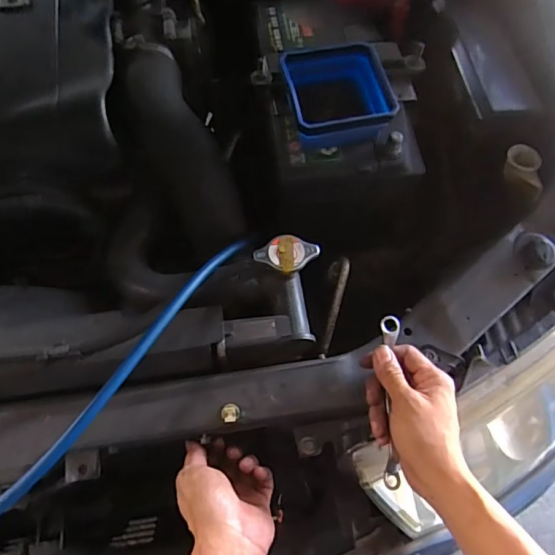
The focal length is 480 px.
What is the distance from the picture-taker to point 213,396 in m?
0.491

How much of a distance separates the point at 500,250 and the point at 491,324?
84 millimetres

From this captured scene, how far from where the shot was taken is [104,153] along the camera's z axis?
1.779 ft

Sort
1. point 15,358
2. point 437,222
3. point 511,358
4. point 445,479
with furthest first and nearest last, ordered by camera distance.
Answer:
point 437,222, point 511,358, point 15,358, point 445,479

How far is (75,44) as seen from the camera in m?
0.556

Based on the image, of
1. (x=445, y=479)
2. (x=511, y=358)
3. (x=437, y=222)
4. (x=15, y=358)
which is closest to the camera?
(x=445, y=479)

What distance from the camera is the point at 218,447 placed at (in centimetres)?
49.8

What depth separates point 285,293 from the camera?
52.1 cm

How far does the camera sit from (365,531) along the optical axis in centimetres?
58.3

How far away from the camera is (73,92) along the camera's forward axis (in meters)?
0.538

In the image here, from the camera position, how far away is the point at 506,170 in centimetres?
58.8

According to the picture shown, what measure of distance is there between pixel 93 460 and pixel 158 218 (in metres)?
0.274

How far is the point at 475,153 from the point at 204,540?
53.2 cm

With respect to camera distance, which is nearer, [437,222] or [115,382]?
[115,382]

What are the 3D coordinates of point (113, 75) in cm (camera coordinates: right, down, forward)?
(-19.0, -23.4, 55.7)

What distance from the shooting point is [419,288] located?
2.348 feet

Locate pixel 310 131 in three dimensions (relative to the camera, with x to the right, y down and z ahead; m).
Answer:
(0.035, -0.156, 0.514)

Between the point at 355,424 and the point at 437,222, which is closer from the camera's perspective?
the point at 355,424

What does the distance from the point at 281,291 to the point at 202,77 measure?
1.021 ft

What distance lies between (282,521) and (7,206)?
50.0cm

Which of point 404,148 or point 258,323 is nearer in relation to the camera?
point 258,323

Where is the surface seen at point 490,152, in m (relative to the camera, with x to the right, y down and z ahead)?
(0.265, -0.155, 0.596)

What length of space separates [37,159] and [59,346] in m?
0.212
